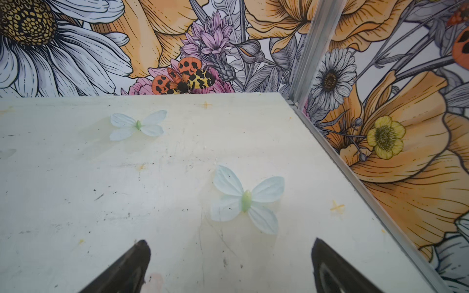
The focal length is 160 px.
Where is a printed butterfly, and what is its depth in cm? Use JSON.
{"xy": [191, 78], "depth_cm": 39.4}
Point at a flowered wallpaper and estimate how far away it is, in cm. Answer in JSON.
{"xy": [386, 106], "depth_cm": 26.0}
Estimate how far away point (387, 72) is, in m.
0.255
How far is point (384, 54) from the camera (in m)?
0.257
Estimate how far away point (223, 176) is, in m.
0.235
